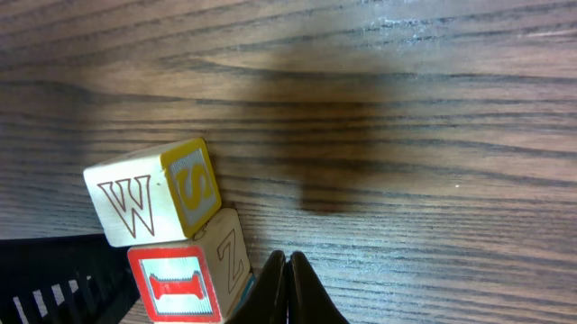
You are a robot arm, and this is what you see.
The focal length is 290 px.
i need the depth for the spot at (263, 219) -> 119 mm.
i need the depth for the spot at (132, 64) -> 114 mm.
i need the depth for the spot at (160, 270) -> 99 mm.
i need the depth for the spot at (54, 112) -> 127 mm.
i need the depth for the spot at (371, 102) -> 100 mm.
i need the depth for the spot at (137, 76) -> 115 mm.
